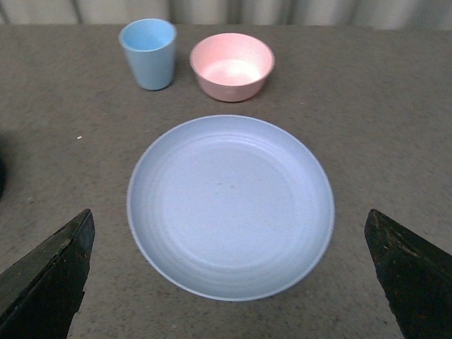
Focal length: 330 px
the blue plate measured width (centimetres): 22.0
